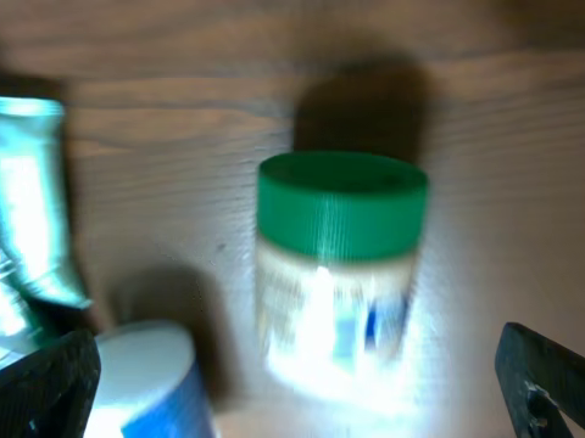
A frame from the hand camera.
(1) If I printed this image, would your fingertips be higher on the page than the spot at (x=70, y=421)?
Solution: Yes.
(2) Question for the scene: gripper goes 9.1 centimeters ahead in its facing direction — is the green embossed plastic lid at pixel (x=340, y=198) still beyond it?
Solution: no
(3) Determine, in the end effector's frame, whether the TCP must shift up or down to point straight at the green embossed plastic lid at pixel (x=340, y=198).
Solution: In the gripper's frame, pointing straight at the green embossed plastic lid at pixel (x=340, y=198) requires the gripper to move up.
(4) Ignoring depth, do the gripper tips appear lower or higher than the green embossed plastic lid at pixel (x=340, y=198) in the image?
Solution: The gripper tips are lower in the image.
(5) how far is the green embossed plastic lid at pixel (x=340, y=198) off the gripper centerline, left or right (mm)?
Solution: Centering the tool tip on the green embossed plastic lid at pixel (x=340, y=198) calls for a sideways translation of 15 millimeters right.
